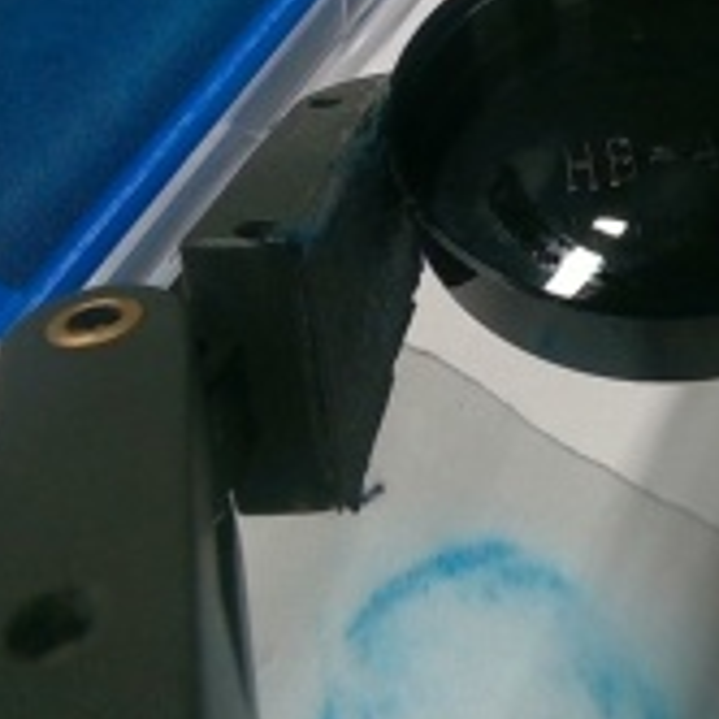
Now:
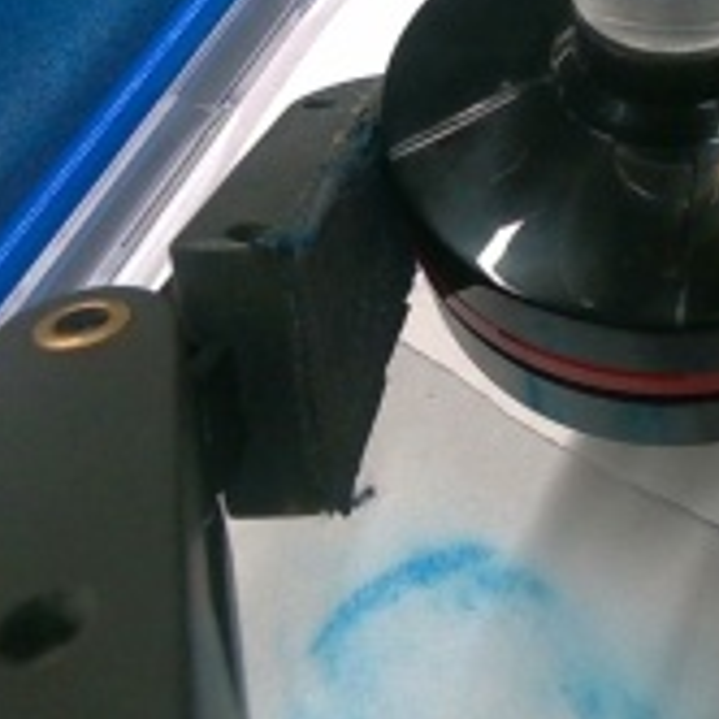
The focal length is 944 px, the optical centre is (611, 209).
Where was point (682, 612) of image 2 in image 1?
[688, 606]
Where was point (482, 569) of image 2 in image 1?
[506, 564]
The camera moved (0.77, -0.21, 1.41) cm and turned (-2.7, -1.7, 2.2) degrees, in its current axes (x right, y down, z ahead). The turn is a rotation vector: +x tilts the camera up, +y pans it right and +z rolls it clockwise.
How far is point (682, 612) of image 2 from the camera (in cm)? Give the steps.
In image 1: (688, 606)
Lens distortion: small
Corrected for the turn = (688, 606) rotated by (2.7, 1.7, -2.2) degrees = (729, 552)
Disparity in y = 552 - 612 = -60 px
Pixels from centre = 552 - 209 = 343 px
Depth = (focal length * move down - pixels from centre * move ahead) / disparity = (944 * (-0.21) - 343 * 1.41) / (-60) = (-198.24 - 483.63) / (-60) = -681.87 / (-60) = 11.4 cm
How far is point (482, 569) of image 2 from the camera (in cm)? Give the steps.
In image 1: (506, 564)
Lens distortion: small
Corrected for the turn = (506, 564) rotated by (2.7, 1.7, -2.2) degrees = (548, 516)
Disparity in x = 548 - 482 = 66 px
Pixels from centre = 548 - 611 = -63 px
Depth = (focal length * move right - pixels from centre * move ahead) / disparity = (944 * 0.77 - (-63) * 1.41) / 66 = (726.88 - (-88.83)) / 66 = 815.71 / 66 = 12.4 cm
